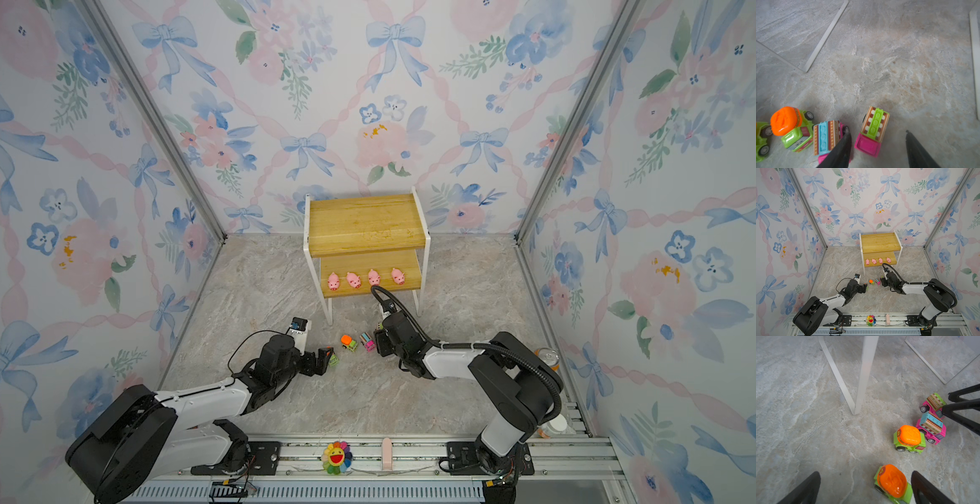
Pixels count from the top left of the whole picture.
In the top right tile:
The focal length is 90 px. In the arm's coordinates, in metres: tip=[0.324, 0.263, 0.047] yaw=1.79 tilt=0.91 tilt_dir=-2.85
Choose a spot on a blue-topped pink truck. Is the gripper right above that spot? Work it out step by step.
Blue-topped pink truck: pixel (827, 135)
Going straight down, the gripper lands at: (877, 137)
Offset right in the picture ≈ -0.054 m
Offset up in the picture ≈ 0.003 m
Picture right, in the arm's axes = (cos(yaw), sin(yaw)) = (cos(1.79), sin(1.79)) = (-0.217, 0.976)
Picture up, in the arm's axes = (-sin(yaw), cos(yaw)) = (-0.976, -0.217)
Move = offset right * picture right + offset up * picture up = -0.054 * (-0.217, 0.976) + 0.003 * (-0.976, -0.217) = (0.009, -0.053) m
New position = tip + move = (0.324, 0.263) + (0.009, -0.053) = (0.333, 0.210) m
Length of the move = sqrt(0.009^2 + (-0.053)^2) = 0.054 m
Lined up (within 0.02 m)? 0.054 >= 0.02, so no
